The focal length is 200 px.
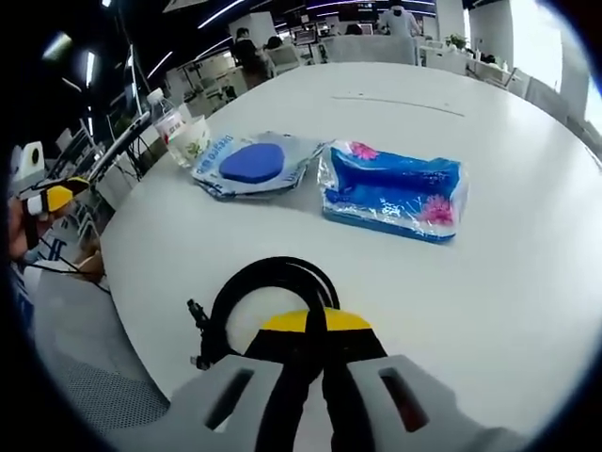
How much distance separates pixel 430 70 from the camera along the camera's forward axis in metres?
0.54

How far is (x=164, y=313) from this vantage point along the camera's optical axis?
153 millimetres

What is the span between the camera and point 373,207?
171mm

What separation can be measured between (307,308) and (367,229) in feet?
0.27

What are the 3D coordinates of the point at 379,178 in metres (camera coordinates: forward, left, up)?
(0.176, -0.065, 0.040)

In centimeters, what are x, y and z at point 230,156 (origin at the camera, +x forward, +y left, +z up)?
(28.2, 12.4, 10.0)

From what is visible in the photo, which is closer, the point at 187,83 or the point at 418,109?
the point at 418,109

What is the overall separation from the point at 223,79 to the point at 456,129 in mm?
4699

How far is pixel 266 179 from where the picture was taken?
23.3 centimetres

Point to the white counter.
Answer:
(527, 235)

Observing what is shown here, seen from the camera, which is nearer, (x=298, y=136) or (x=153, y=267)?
(x=153, y=267)

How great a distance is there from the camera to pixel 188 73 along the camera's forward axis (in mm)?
3171

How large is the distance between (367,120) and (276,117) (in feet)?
0.63

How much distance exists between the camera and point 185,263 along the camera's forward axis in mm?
188

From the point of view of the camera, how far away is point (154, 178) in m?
0.38

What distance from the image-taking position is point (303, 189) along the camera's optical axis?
0.22 meters

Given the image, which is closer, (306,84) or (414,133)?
(414,133)

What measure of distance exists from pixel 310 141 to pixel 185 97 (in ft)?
17.31
